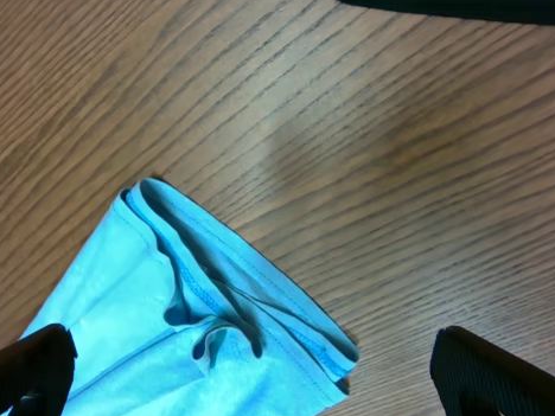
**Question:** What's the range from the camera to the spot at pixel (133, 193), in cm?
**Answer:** 22.3 centimetres.

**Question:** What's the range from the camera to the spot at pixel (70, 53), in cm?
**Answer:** 21.9 centimetres.

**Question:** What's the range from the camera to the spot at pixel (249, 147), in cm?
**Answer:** 21.6 centimetres.

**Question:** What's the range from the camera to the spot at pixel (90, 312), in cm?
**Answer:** 26.2 centimetres.

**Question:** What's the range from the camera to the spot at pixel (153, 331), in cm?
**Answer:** 25.6 centimetres.

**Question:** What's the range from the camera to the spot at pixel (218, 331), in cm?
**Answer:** 24.1 centimetres.

